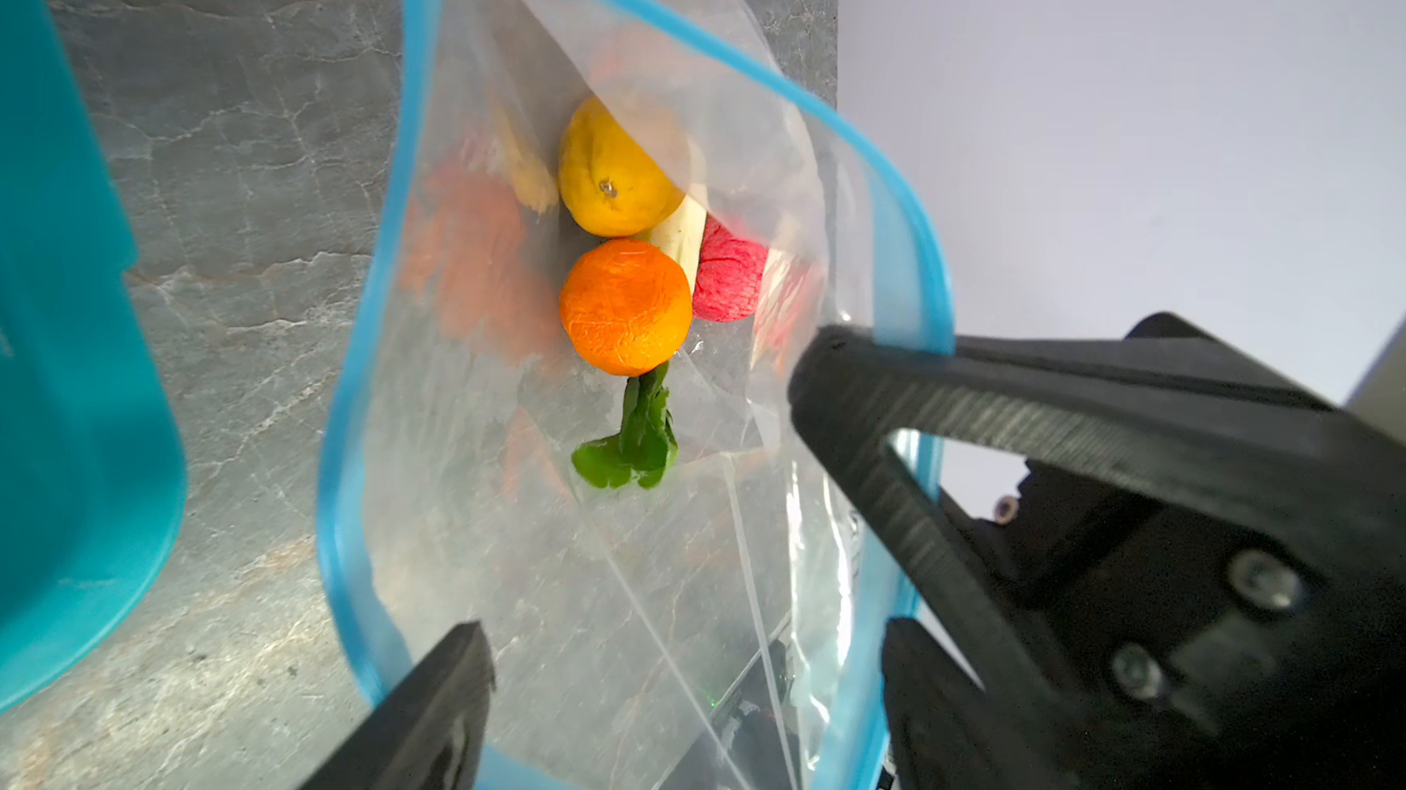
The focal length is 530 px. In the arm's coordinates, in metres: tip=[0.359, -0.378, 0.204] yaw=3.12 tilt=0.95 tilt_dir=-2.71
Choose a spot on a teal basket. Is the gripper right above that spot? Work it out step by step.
Teal basket: at (47, 475)
Where the gripper would land: (299, 460)
Offset right in the picture ~ -0.065 m
Offset up in the picture ~ 0.032 m (as if seen from straight overhead; perspective puts the point's pixel below the landing spot)
Picture right, in the arm's axes = (cos(yaw), sin(yaw)) = (cos(3.12), sin(3.12)) = (-1.000, 0.022)
Picture up, in the arm's axes = (-sin(yaw), cos(yaw)) = (-0.022, -1.000)
Move = offset right * picture right + offset up * picture up = -0.065 * (-1.000, 0.022) + 0.032 * (-0.022, -1.000) = (0.064, -0.033) m
New position = tip + move = (0.359, -0.378) + (0.064, -0.033) = (0.423, -0.411) m
Length of the move = sqrt(0.064**2 + (-0.033)**2) = 0.072 m
Lined up (within 0.02 m)? 0.072 >= 0.02, so no
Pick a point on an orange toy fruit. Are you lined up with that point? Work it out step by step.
Orange toy fruit: at (627, 297)
Where the gripper would land: (299, 460)
Offset right in the picture ~ 0.102 m
Offset up in the picture ~ 0.058 m
Picture right, in the arm's axes = (cos(yaw), sin(yaw)) = (cos(3.12), sin(3.12)) = (-1.000, 0.022)
Picture up, in the arm's axes = (-sin(yaw), cos(yaw)) = (-0.022, -1.000)
Move = offset right * picture right + offset up * picture up = 0.102 * (-1.000, 0.022) + 0.058 * (-0.022, -1.000) = (-0.103, -0.056) m
New position = tip + move = (0.359, -0.378) + (-0.103, -0.056) = (0.256, -0.434) m
Length of the move = sqrt((-0.103)**2 + (-0.056)**2) = 0.117 m
Lined up (within 0.02 m)? 0.117 >= 0.02, so no
